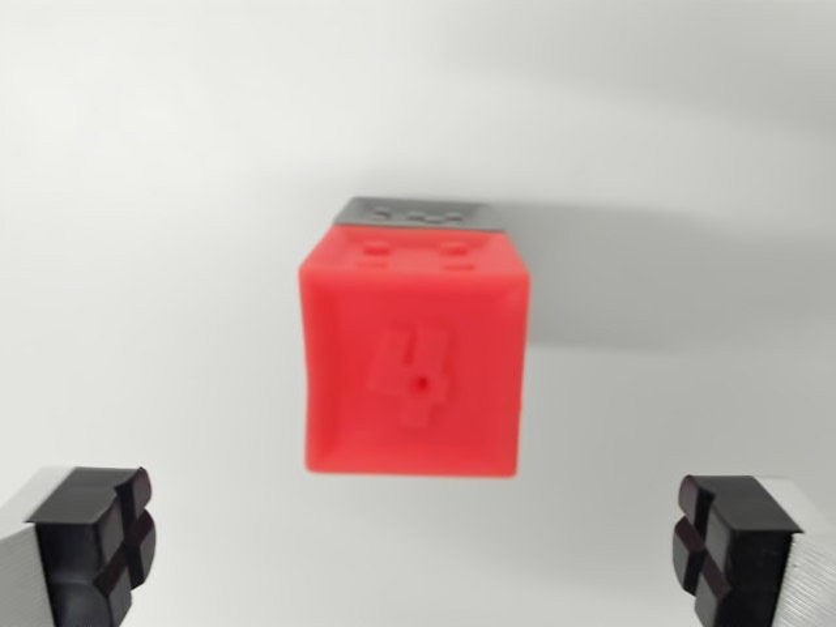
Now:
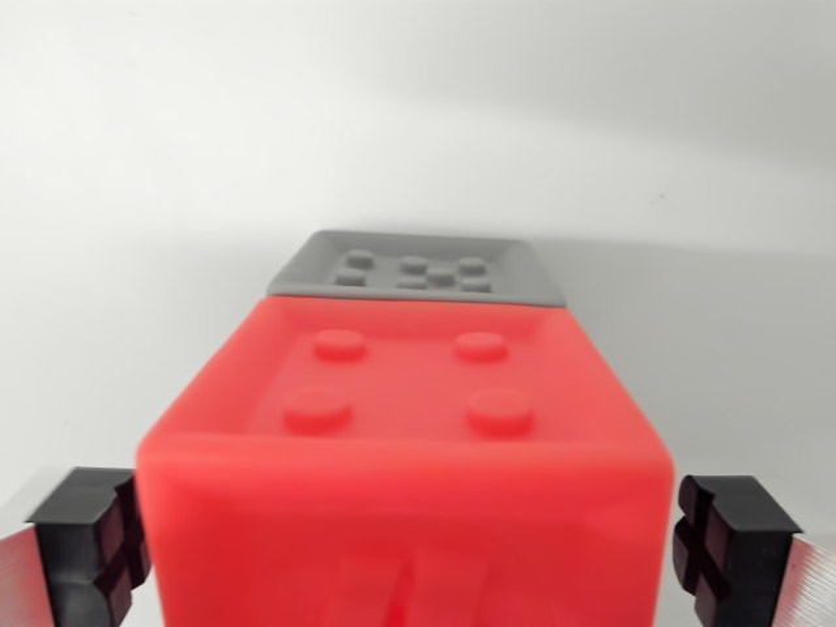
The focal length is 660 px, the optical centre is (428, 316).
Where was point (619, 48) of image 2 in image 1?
[547, 79]
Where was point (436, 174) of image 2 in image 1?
[431, 159]
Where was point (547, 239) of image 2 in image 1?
[504, 202]
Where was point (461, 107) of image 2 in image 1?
[447, 116]
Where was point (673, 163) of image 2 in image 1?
[584, 153]
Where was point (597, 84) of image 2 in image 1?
[534, 101]
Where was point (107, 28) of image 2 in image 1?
[222, 65]
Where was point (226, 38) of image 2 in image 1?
[297, 72]
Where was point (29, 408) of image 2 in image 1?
[157, 317]
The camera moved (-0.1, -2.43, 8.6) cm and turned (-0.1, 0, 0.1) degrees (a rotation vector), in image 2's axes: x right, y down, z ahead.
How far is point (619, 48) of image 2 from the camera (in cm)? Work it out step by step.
Same point in image 1: (547, 79)
Lens distortion: small
With the camera's turn undone = (547, 79) rotated by (0.1, 0, -0.1) degrees = (547, 77)
Parallax in x = 547 - 619 = -72 px
Pixels from centre = 547 - 428 = 119 px
Depth = (focal length · move right - pixels from centre · move ahead) / parallax = (660 · (-0.1) - 119 · 8.6) / (-72) = (-66 - 1023.4) / (-72) = -1089.4 / (-72) = 15.1 cm
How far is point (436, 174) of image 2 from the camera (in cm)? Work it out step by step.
Same point in image 1: (431, 159)
Lens distortion: small
With the camera's turn undone = (431, 159) rotated by (0.1, 0, -0.1) degrees = (431, 158)
Parallax in y = 158 - 174 = -16 px
Pixels from centre = 158 - 316 = -158 px
Depth = (focal length · move down - pixels from centre · move ahead) / parallax = (660 · (-2.43) - (-158) · 8.6) / (-16) = (-1603.8 - (-1358.8)) / (-16) = -245 / (-16) = 15.3 cm
